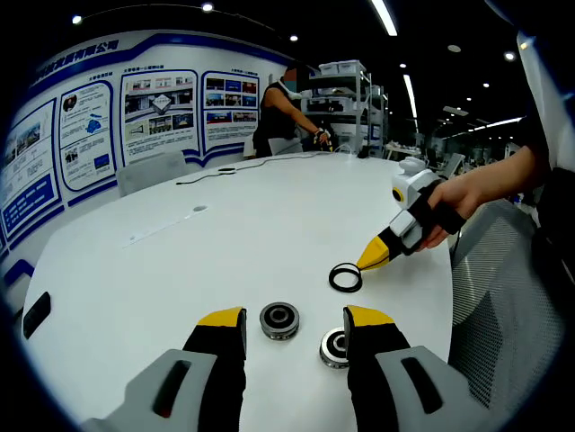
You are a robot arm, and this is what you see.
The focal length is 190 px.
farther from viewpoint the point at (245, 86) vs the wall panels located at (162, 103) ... The point at (245, 86)
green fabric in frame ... NO
